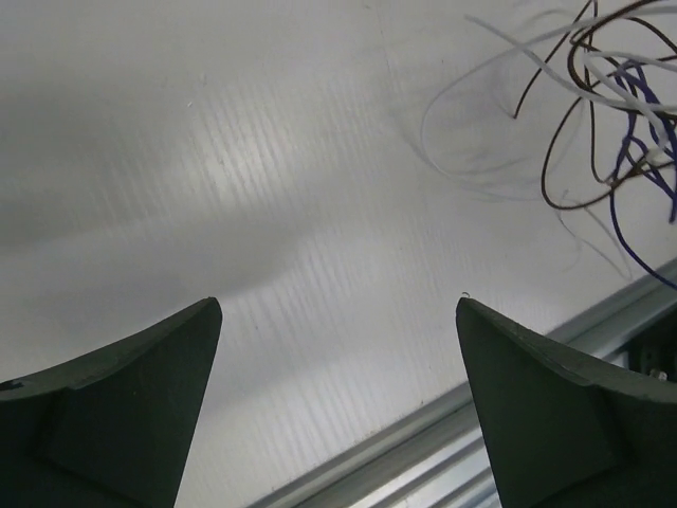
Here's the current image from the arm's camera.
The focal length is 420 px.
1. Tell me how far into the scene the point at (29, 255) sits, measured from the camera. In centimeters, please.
16.6 cm
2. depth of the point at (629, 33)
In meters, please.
0.260 m
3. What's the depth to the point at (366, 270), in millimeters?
223 mm
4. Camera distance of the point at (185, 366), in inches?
4.6 in
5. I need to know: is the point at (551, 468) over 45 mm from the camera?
yep
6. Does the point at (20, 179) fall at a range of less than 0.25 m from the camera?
yep
